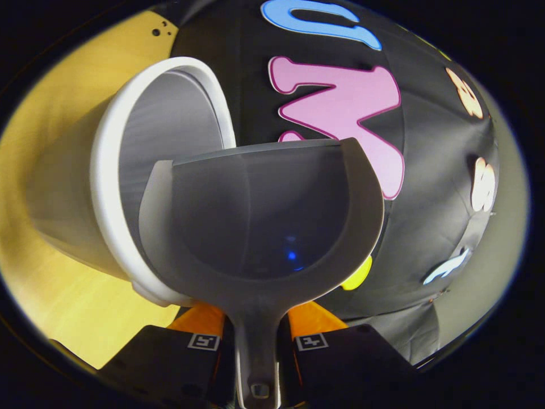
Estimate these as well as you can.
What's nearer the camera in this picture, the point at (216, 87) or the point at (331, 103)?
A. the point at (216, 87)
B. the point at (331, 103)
A
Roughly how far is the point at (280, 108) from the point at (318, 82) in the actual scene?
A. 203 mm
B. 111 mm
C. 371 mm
B
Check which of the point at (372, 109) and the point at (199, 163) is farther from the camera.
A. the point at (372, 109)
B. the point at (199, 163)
A
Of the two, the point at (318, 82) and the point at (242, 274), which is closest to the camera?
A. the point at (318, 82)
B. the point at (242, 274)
B
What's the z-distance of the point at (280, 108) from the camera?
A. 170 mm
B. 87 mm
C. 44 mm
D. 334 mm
D
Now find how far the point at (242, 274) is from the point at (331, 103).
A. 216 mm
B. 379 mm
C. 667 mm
B
